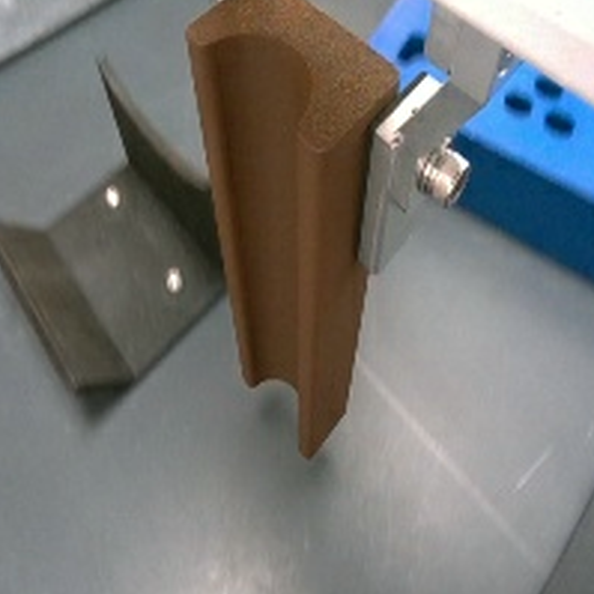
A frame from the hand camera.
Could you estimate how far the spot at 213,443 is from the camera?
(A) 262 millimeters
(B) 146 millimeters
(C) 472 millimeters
A
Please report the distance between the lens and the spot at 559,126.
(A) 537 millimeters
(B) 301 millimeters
B
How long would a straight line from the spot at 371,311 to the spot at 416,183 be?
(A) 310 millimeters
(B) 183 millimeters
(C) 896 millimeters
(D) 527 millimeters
B
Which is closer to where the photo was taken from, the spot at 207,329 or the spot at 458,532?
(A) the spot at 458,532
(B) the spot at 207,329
A
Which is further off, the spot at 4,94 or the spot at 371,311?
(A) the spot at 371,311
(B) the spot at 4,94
B
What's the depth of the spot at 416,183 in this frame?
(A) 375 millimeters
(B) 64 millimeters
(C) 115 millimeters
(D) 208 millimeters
C
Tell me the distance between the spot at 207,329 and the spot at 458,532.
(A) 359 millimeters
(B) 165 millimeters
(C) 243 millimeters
B
